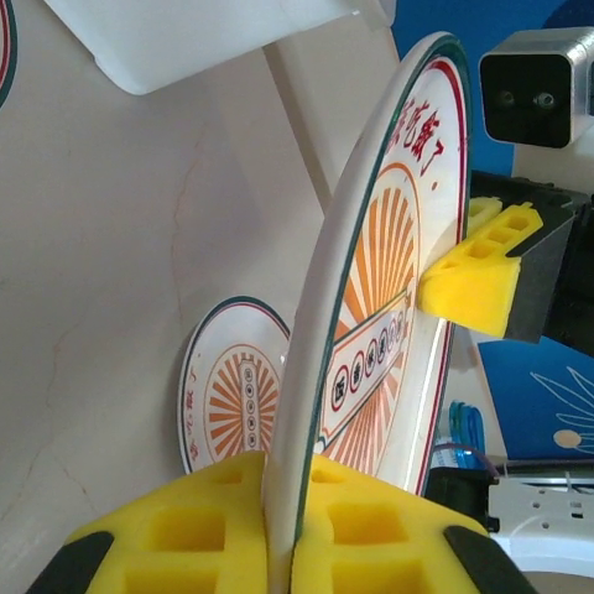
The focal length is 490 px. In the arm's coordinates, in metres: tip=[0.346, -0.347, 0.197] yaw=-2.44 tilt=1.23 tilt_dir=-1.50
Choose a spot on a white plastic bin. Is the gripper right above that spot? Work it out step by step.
White plastic bin: at (147, 43)
Going straight down, the gripper lands: left of the image
Gap right in the image ≈ 0.051 m
Gap up in the image ≈ 0.250 m
Image right, in the arm's axes = (cos(yaw), sin(yaw)) = (cos(-2.44), sin(-2.44)) = (-0.764, -0.645)
Image up, in the arm's axes = (-sin(yaw), cos(yaw)) = (0.645, -0.764)
Move = gap right * image right + gap up * image up = 0.051 * (-0.764, -0.645) + 0.250 * (0.645, -0.764) = (0.122, -0.224) m
New position = tip + move = (0.346, -0.347) + (0.122, -0.224) = (0.468, -0.571) m
Distance to move = sqrt(0.122^2 + (-0.224)^2) = 0.255 m
Lined up (within 0.02 m)? 0.255 >= 0.02, so no
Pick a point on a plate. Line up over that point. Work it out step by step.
Plate: at (229, 383)
Going straight down, the gripper lands: left of the image
Gap right in the image ≈ 0.210 m
Gap up in the image ≈ 0.084 m
Image right, in the arm's axes = (cos(yaw), sin(yaw)) = (cos(-2.44), sin(-2.44)) = (-0.764, -0.645)
Image up, in the arm's axes = (-sin(yaw), cos(yaw)) = (0.645, -0.764)
Move = gap right * image right + gap up * image up = 0.210 * (-0.764, -0.645) + 0.084 * (0.645, -0.764) = (-0.106, -0.200) m
New position = tip + move = (0.346, -0.347) + (-0.106, -0.200) = (0.240, -0.547) m
Distance to move = sqrt((-0.106)^2 + (-0.200)^2) = 0.226 m
Lined up before the move (within 0.02 m)? 0.226 >= 0.02, so no
